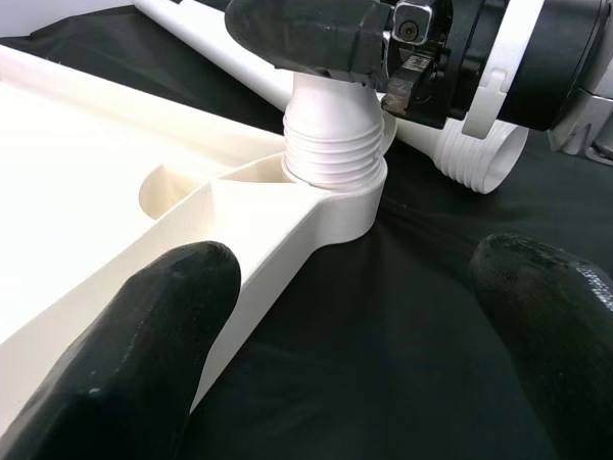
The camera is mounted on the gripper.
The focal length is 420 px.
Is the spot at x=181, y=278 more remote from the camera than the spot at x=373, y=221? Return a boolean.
false
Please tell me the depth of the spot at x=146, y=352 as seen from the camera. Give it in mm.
62
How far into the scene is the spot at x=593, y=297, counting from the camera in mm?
65
